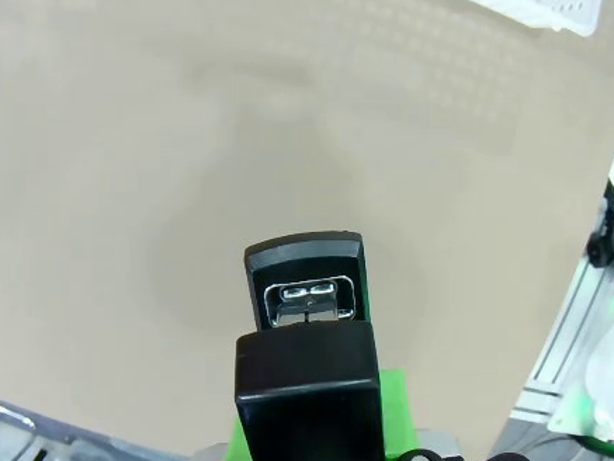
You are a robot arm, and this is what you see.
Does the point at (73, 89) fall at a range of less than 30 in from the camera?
yes
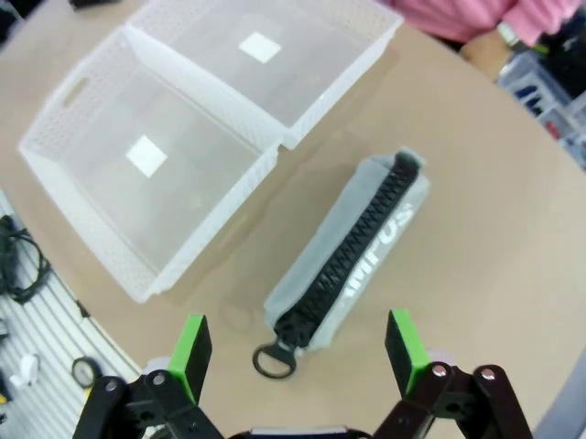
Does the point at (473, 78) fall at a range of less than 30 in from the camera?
yes
